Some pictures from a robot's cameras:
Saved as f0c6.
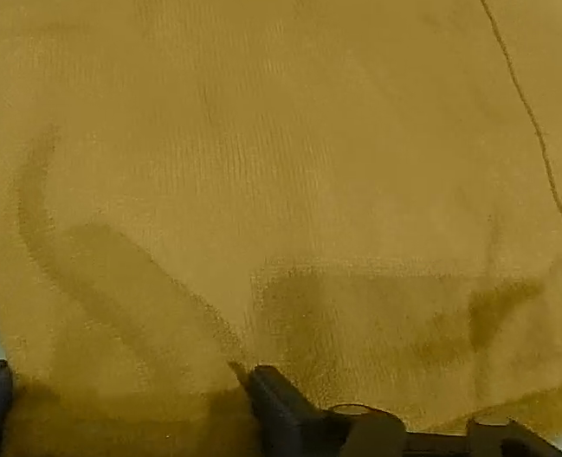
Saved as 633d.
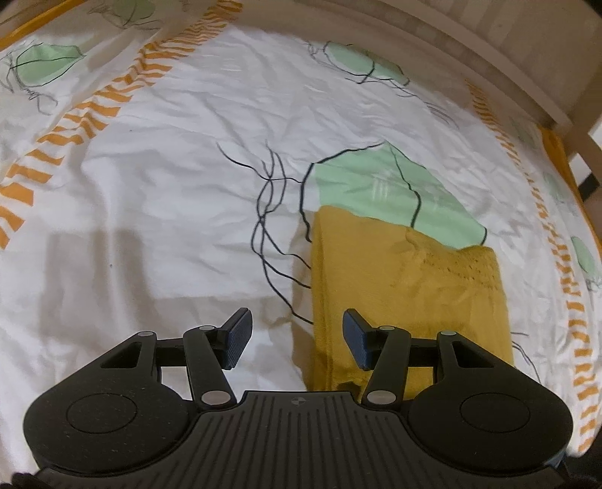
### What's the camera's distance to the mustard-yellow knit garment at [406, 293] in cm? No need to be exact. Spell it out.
twenty-three centimetres

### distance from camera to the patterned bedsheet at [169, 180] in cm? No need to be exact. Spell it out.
twenty-four centimetres

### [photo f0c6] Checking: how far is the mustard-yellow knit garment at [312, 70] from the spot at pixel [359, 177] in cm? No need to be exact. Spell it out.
four centimetres

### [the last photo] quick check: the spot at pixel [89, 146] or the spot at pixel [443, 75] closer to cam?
the spot at pixel [89, 146]

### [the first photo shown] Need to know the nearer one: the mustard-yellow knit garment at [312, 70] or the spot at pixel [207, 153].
the spot at pixel [207, 153]

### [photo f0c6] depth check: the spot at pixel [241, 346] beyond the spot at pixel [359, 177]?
no

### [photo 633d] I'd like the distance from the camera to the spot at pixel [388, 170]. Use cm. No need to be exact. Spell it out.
thirty-five centimetres

